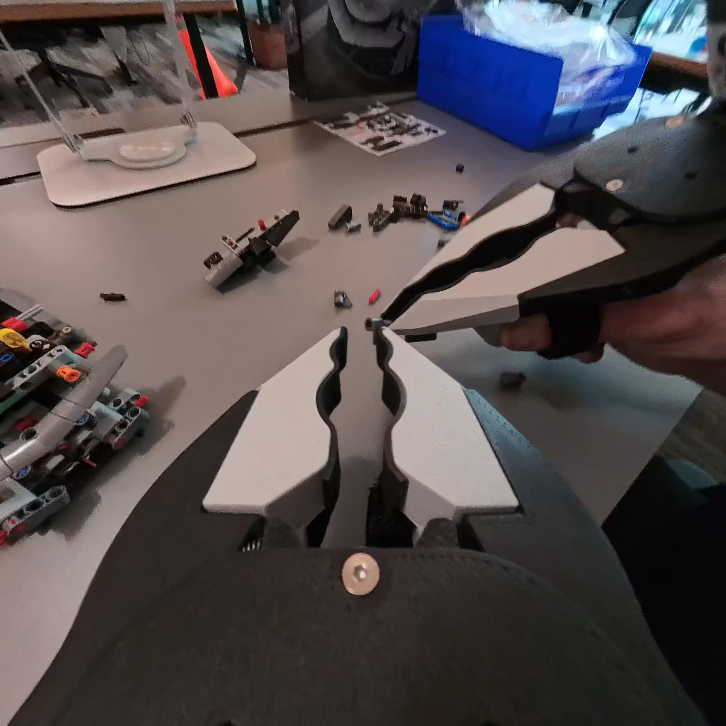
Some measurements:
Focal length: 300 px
Operator: Let me know the depth of the point at (189, 188).
(A) 113.6 cm
(B) 35.0 cm
(C) 76.7 cm
(D) 51.9 cm
Robot: B
Operator: Would you say the point at (386, 386) is behind the point at (291, 499), depth-wise, from the camera's view?
(A) No
(B) Yes
Robot: B
Operator: how far away is the point at (470, 374) from the camera in this shot
(A) 13.0 cm
(B) 4.5 cm
(C) 22.0 cm
(D) 7.7 cm
Robot: C
Operator: Determine whether the point at (118, 82) or the point at (145, 498) is closer to the camera.
(A) the point at (118, 82)
(B) the point at (145, 498)
Robot: B
Operator: Looking at this photo, what's the depth of the point at (53, 89)?
(A) 256.1 cm
(B) 377.1 cm
Robot: A
Operator: Please compute the straight-line distance between the point at (189, 188) and the point at (470, 374).
(A) 60.4 cm
(B) 37.1 cm
Robot: B
Operator: Could you work out the distance between the point at (118, 82) and the point at (53, 89)?
(A) 51.7 cm
(B) 28.1 cm
Robot: A
